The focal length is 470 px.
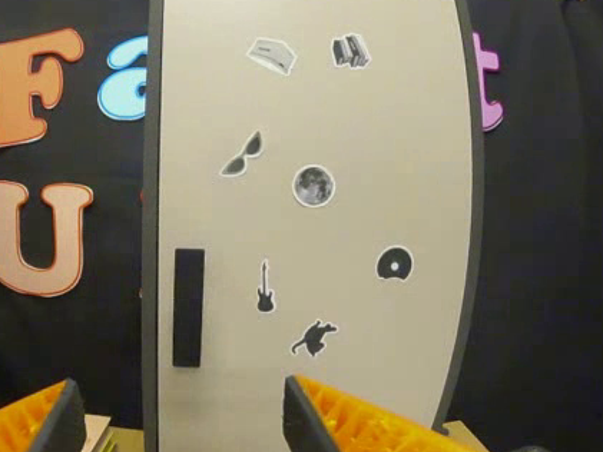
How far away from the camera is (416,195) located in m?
0.52

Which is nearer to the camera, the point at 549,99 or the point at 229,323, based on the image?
the point at 229,323

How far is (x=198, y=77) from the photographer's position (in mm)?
464

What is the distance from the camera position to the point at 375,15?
1.633 ft

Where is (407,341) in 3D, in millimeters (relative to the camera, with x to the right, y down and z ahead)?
(131, 155, 534)

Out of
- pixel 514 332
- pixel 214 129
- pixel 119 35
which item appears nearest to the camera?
pixel 214 129

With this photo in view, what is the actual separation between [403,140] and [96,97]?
785 millimetres

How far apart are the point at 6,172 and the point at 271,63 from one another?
0.83 m

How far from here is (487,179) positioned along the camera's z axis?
1139 mm

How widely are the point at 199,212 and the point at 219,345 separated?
16.8cm

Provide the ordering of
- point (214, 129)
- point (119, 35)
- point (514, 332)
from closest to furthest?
point (214, 129)
point (119, 35)
point (514, 332)

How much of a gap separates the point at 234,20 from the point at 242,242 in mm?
279

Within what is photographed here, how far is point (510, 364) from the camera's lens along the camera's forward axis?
3.827 ft

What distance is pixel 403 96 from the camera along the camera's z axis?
0.51 meters

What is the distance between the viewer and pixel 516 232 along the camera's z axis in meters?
1.15

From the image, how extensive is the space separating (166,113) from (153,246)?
0.530ft

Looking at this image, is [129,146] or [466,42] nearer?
[466,42]

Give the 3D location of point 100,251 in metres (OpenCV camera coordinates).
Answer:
(-0.449, 0.071, 0.993)

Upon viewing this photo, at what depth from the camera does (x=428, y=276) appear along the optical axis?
1.746 feet

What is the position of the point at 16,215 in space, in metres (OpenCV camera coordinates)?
(-0.665, -0.020, 0.959)

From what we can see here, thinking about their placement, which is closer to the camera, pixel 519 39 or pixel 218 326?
pixel 218 326

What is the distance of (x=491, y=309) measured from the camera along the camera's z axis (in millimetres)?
1159

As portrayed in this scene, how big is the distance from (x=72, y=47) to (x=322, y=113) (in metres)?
0.83
